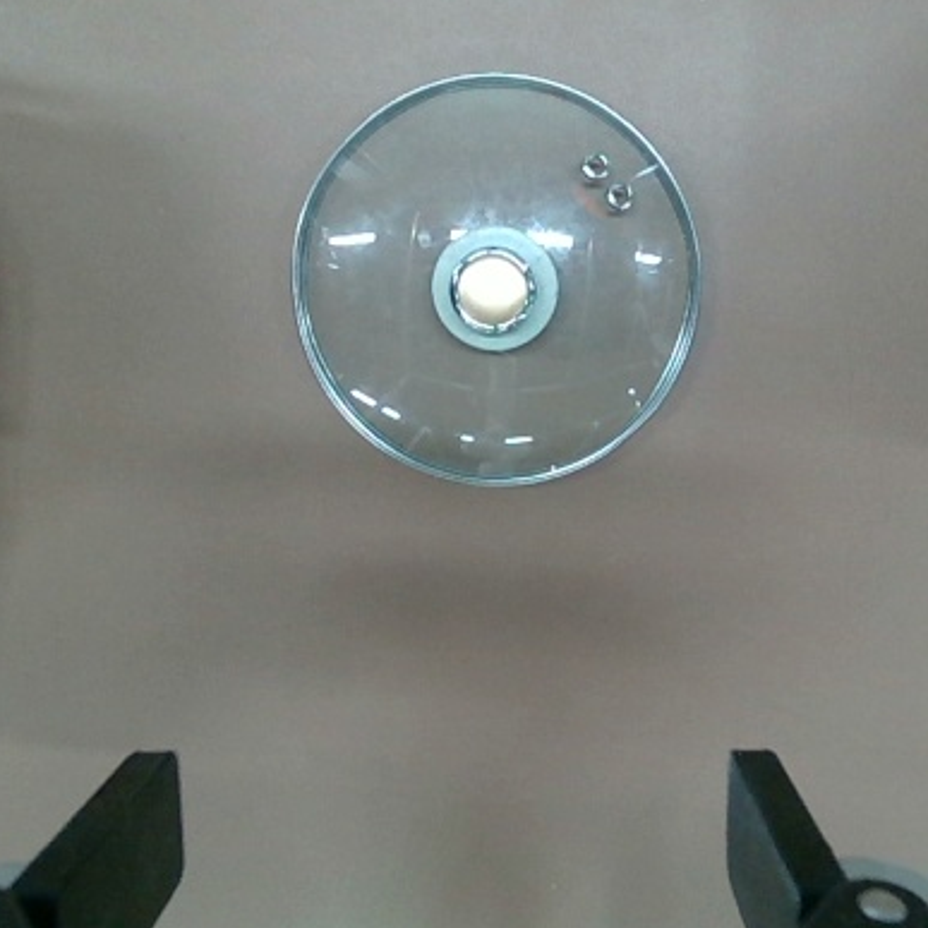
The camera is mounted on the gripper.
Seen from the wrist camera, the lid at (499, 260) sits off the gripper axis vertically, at 4.7 in up.
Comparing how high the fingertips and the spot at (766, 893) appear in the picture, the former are higher.
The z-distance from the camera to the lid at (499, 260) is 20.0 in.
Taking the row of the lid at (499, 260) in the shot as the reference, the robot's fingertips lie below it.
